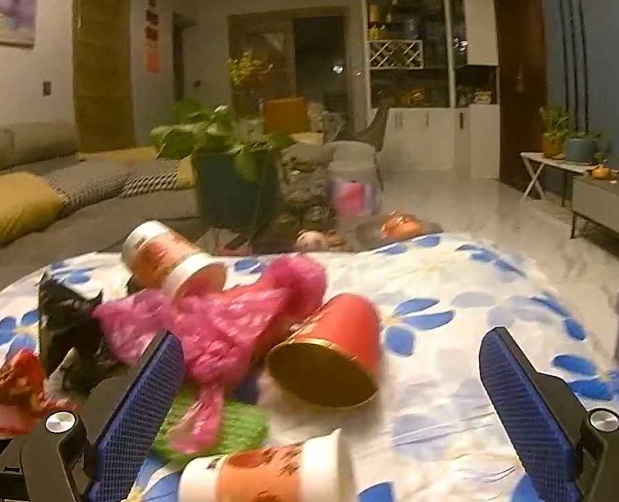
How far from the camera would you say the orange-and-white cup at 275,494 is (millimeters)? Approximately 166 millimeters.
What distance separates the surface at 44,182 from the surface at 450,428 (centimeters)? Approximately 203.0 centimeters.
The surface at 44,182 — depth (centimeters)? Approximately 168.8 centimeters.
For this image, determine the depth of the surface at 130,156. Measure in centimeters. Approximately 249.8 centimeters.
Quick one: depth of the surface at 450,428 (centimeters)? Approximately 23.8 centimeters.
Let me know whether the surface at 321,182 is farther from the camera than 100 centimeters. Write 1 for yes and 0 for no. 1
